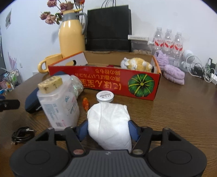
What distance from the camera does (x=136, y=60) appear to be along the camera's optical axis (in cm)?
26.0

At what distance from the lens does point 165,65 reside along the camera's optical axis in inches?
13.35

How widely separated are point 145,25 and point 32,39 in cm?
116.6

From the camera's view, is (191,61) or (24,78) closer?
(191,61)

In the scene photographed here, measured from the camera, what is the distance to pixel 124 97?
242 millimetres

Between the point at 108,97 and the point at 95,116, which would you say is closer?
the point at 95,116

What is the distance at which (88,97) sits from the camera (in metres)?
0.247

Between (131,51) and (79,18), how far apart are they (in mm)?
375

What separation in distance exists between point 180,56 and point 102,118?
61.1 cm

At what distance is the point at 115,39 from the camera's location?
475 millimetres

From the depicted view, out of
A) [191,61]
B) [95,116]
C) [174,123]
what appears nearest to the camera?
[95,116]

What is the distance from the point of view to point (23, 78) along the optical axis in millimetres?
1218

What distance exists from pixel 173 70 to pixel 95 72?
0.273 meters

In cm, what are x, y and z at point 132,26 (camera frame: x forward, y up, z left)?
(49.4, 43.9, -14.3)

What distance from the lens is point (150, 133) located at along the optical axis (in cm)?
8.1

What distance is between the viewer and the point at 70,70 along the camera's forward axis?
25.2cm

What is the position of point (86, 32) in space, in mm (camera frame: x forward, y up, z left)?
(503, 392, 137)

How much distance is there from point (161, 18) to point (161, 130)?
2.033 feet

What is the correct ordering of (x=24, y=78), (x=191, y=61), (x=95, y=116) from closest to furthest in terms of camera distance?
(x=95, y=116) → (x=191, y=61) → (x=24, y=78)

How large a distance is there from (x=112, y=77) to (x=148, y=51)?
1.133ft

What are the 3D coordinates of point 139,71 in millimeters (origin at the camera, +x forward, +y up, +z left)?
(198, 54, -63)

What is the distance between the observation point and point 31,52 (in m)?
0.867

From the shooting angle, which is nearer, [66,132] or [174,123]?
[66,132]
